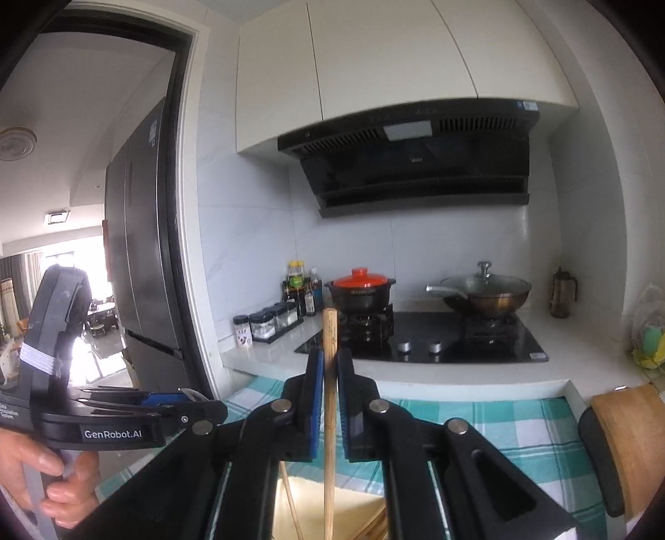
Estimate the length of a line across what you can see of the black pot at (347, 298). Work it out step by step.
Actual span ≈ 19.5 cm
Opposite edges: (331, 298), (389, 295)
Span in pixels = √((389 - 331)² + (298 - 295)²) = 58 px
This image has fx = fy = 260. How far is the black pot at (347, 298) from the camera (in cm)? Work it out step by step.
Depth = focal length · actual span / span in pixels = 260 · 19.5 / 58 = 87.4 cm
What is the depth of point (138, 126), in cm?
79.2
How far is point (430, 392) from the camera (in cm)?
51.6
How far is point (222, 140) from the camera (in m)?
0.786
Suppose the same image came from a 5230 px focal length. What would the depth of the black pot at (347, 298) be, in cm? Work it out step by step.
Depth = focal length · actual span / span in pixels = 5230 · 19.5 / 58 = 1758.4 cm
